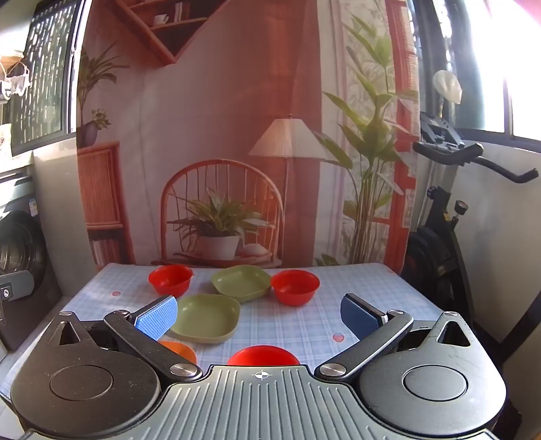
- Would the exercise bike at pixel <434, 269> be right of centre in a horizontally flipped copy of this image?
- no
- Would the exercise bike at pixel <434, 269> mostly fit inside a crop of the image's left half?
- no
